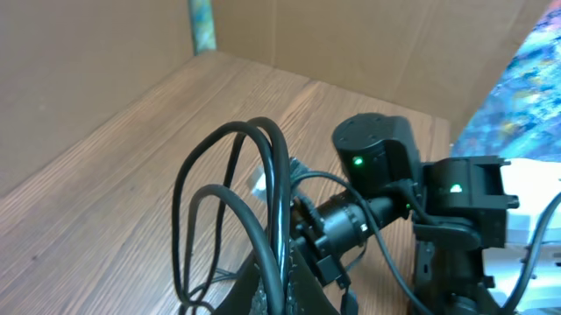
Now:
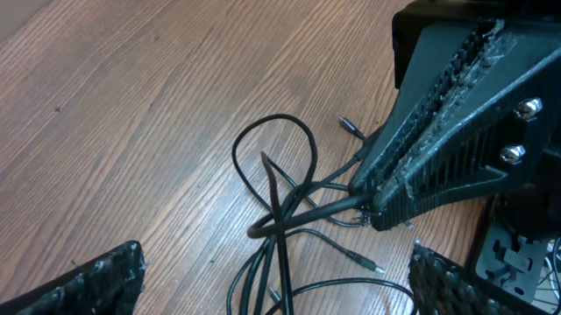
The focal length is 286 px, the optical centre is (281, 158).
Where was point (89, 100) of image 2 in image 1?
[67, 246]
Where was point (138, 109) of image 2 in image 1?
[111, 250]
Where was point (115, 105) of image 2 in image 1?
[90, 248]
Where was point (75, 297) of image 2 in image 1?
on the gripper
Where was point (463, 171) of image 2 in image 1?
moved
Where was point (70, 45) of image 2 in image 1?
[56, 200]
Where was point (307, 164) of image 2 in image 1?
hidden
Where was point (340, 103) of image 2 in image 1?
hidden
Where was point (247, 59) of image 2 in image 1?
[206, 200]
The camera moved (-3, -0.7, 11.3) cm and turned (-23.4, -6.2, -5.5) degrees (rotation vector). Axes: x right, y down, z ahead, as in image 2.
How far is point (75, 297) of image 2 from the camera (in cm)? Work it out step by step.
Same point in image 1: it moves with the camera, so can't triangulate
Depth ≈ 6.4 cm
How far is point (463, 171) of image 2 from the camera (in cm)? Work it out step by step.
Same point in image 1: it moved, so can't triangulate
Depth ≈ 10.7 cm
